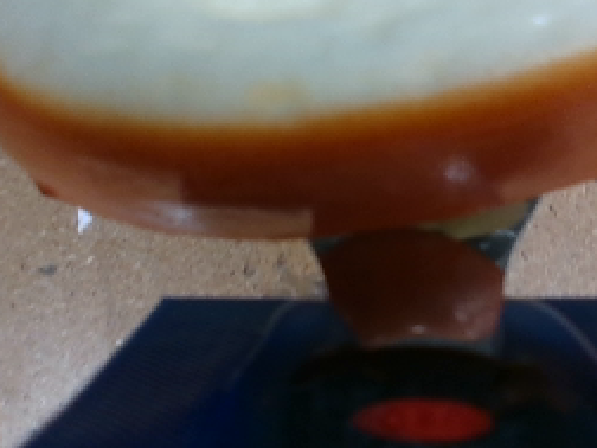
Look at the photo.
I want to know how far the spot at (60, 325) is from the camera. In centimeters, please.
28.2 centimeters
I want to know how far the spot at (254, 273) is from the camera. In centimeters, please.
28.1 centimeters
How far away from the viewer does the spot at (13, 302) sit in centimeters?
28.5 centimeters
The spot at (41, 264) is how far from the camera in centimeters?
28.7 centimeters
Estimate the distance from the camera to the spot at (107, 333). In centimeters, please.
28.0 centimeters
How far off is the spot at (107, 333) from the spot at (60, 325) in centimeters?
1.8 centimeters
